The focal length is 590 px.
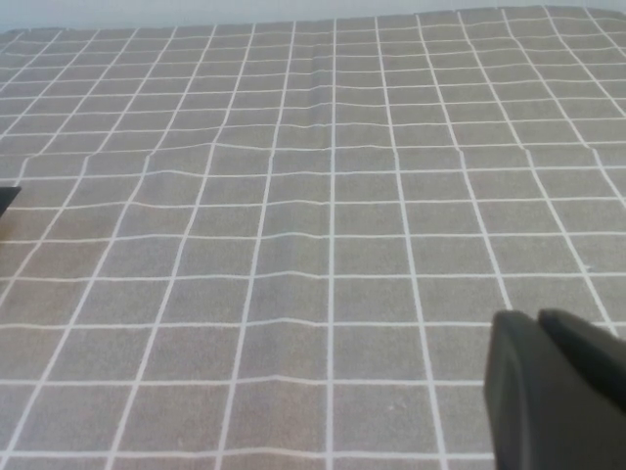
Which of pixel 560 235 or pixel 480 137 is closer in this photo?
pixel 560 235

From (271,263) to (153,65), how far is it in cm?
39.5

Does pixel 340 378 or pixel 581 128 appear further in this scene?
pixel 581 128

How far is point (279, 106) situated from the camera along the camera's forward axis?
56.3 cm

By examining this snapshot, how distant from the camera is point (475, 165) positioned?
1.497ft

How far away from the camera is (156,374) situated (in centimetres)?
30.1

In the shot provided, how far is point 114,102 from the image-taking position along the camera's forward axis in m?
0.585

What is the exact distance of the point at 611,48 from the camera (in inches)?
25.43

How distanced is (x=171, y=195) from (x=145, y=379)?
0.175 m

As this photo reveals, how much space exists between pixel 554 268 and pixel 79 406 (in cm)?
27.5

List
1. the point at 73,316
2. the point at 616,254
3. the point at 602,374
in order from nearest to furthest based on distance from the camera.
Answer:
the point at 602,374 < the point at 73,316 < the point at 616,254

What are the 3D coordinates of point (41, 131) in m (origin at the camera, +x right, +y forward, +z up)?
(-0.238, 0.537, 0.099)

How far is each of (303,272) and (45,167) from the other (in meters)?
0.252

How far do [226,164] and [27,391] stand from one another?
0.236 metres

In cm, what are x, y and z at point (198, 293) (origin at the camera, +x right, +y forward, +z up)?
(-6.3, 35.0, -3.1)

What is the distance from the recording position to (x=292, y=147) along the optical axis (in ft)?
1.622

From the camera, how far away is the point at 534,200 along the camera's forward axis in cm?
41.6

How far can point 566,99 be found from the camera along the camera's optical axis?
0.547 metres

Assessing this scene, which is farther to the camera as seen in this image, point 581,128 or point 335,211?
point 581,128

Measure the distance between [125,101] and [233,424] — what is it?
410 mm

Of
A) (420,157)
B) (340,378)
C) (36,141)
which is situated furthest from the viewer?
(36,141)

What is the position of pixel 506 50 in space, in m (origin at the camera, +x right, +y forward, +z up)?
(0.222, 0.653, 0.210)

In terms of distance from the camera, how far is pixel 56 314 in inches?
13.39
